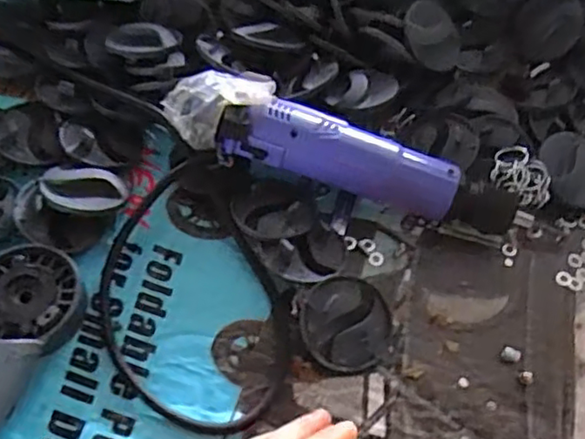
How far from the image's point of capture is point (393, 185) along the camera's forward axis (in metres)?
0.43

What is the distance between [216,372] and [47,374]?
0.10m

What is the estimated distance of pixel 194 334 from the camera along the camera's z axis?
0.39m

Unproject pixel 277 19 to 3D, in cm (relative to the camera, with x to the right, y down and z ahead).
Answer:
(-1.2, -16.1, 50.6)

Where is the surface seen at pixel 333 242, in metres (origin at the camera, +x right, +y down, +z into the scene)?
(0.027, 0.015, 0.415)

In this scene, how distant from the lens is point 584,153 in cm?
45.5

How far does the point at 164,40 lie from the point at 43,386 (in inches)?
10.11

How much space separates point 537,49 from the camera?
52.1 centimetres

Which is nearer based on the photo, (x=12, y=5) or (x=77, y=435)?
(x=77, y=435)

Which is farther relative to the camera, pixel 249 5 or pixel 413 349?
pixel 249 5

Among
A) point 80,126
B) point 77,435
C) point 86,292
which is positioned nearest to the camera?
point 77,435

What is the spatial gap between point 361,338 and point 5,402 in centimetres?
20.6

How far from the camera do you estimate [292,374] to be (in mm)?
376

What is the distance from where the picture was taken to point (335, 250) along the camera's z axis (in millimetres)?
413

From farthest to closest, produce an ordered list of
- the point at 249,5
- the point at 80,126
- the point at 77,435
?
1. the point at 249,5
2. the point at 80,126
3. the point at 77,435

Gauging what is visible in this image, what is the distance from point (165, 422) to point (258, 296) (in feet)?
0.31

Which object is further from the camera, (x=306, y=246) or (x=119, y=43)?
(x=119, y=43)

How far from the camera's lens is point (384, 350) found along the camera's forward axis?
0.39 meters

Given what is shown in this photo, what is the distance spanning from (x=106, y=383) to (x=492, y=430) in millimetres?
230

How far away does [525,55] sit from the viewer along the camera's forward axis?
52.6 cm

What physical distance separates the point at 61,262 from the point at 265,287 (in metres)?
0.13

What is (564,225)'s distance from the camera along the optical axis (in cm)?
44.5

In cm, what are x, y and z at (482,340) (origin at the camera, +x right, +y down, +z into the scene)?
(12.0, 7.6, 39.6)
